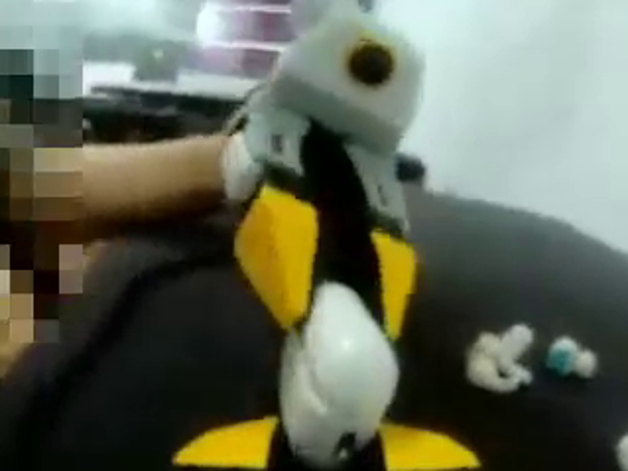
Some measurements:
depth offset the point at column 495, row 38 relative to the point at column 341, row 123: 74.7 cm
depth at the point at column 479, row 142: 105.0 cm
the point at column 481, row 298 camera range: 26.9 cm
farther item, the point at column 530, row 115 vs the point at column 186, row 176: the point at column 530, row 115
the point at column 231, row 316 distance to camera: 19.4 cm
